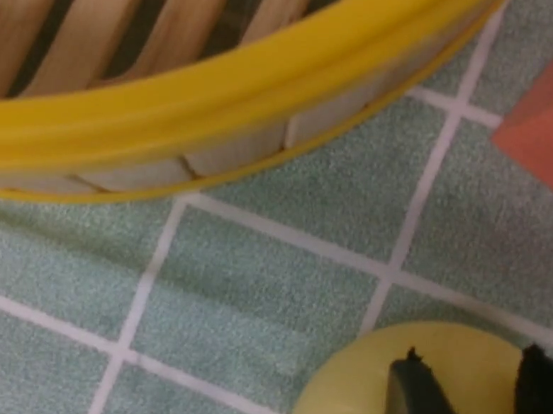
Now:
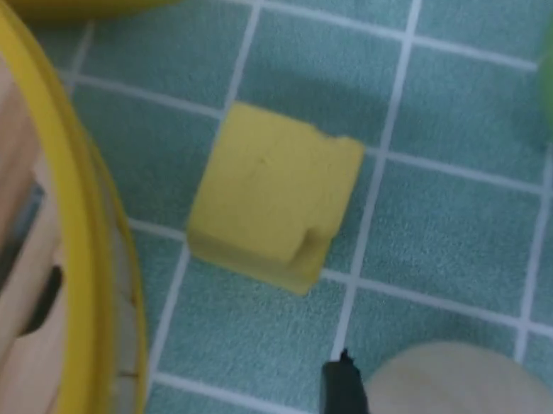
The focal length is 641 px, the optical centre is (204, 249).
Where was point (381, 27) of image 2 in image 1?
out of view
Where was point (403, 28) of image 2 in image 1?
out of view
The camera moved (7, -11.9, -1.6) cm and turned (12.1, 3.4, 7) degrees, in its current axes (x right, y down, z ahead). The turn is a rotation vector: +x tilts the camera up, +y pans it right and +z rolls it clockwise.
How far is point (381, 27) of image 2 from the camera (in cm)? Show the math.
In image 1: out of view, so can't triangulate
Estimated depth ≈ 20.7 cm
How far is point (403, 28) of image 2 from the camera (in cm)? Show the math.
In image 1: out of view, so can't triangulate
Estimated depth ≈ 20.7 cm
